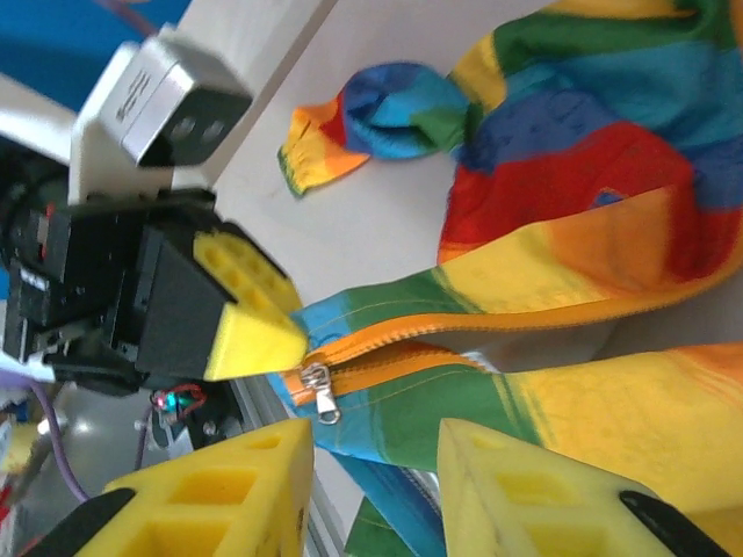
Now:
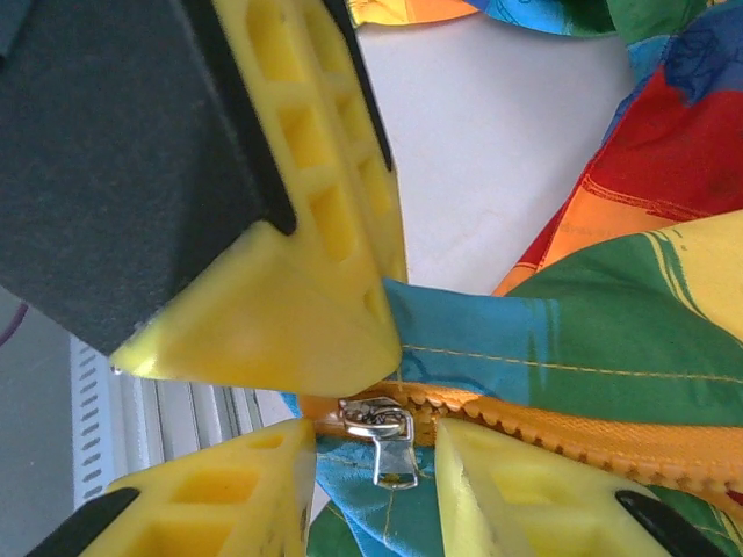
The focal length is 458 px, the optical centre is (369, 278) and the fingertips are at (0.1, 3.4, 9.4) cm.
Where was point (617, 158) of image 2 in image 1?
[459, 223]
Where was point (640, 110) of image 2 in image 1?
[460, 192]
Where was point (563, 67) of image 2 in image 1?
[428, 174]
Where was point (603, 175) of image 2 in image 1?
[453, 237]
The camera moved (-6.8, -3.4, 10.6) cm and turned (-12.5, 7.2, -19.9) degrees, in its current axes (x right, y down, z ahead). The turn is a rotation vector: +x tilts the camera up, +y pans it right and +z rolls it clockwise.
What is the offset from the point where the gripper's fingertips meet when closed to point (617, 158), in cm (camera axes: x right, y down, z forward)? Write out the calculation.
Same point in image 1: (459, 223)
Lens distortion: small
Corrected for the turn = (459, 223) rotated by (12.5, -7.2, 19.9) degrees = (435, 147)
Disparity in x = 435 − 617 = -182 px
Pixels from centre = 435 − 369 = 66 px
Depth = (focal length × move right − pixels from centre × move ahead) / disparity = (458 × (-6.8) − 66 × 10.6) / (-182) = (-3114.4 − 699.6) / (-182) = -3814 / (-182) = 21.0 cm
Right of the camera = (x − centre x) × depth / focal length = (617 − 369) × 21.0 / 458 = 11.4 cm
Down from the camera = (y − centre y) × depth / focal length = (158 − 278) × 21.0 / 458 = -5.5 cm
From the fingertips = (right, down, depth) − fingertips = (11.4, -5.5, 21.0) − (0.1, 3.4, 9.4) = (11.3, -8.9, 11.6) cm
Would the fingertips close on that exact spot? no
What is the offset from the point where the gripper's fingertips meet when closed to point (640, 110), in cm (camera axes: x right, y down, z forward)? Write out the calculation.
Same point in image 1: (460, 192)
Lens distortion: small
Corrected for the turn = (460, 192) rotated by (12.5, -7.2, 19.9) degrees = (448, 116)
Disparity in x = 448 − 640 = -192 px
Pixels from centre = 448 − 369 = 79 px
Depth = (focal length × move right − pixels from centre × move ahead) / disparity = (458 × (-6.8) − 79 × 10.6) / (-192) = (-3114.4 − 837.4) / (-192) = -3951.8 / (-192) = 20.6 cm
Right of the camera ≈ 12.4 cm
Down from the camera ≈ -7.7 cm
From the fingertips = (right, down, depth) − fingertips = (12.4, -7.7, 20.6) − (0.1, 3.4, 9.4) = (12.3, -11.1, 11.2) cm
Would the fingertips close on that exact spot? no
